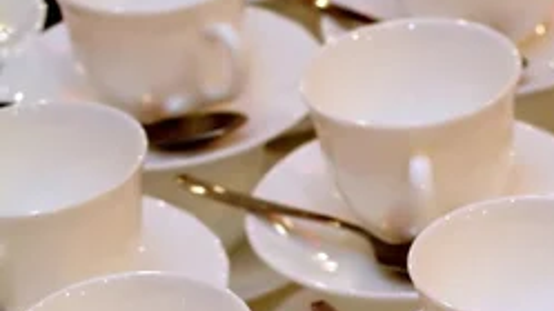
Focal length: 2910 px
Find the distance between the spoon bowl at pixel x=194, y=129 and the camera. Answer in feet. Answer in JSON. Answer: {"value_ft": 4.1}
